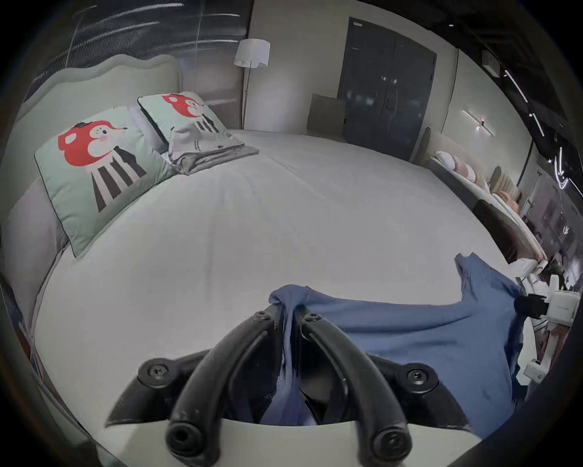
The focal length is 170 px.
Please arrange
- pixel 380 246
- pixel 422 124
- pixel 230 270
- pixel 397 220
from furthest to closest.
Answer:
1. pixel 422 124
2. pixel 397 220
3. pixel 380 246
4. pixel 230 270

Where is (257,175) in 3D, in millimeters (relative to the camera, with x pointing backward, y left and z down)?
(-485, 101, -170)

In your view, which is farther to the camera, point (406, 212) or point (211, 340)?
point (406, 212)

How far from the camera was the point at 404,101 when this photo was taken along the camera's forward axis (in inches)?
66.91

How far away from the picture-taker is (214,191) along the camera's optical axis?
404 mm

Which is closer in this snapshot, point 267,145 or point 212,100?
point 267,145

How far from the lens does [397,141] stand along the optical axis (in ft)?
7.131

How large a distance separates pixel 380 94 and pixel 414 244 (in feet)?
8.659

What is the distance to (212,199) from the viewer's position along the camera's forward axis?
376 millimetres

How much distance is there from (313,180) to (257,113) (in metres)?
2.293

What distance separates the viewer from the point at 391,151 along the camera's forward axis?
7.570 ft

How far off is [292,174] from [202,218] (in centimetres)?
30.5

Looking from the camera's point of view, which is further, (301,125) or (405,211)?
(301,125)

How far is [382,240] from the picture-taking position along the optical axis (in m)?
0.336

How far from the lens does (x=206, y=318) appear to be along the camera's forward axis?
18.9cm

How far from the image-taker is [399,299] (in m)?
0.235

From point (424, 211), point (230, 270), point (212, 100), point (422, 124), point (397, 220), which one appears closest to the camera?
point (230, 270)

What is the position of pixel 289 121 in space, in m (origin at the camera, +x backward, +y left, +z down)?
(-2.151, 0.035, -1.600)

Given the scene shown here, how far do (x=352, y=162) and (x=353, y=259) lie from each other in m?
0.564

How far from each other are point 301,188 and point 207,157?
1.228ft

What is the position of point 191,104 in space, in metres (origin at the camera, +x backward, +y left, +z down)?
(-0.593, 0.492, -0.627)

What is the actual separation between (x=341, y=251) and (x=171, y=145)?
663 mm

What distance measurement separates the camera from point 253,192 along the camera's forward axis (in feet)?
1.347
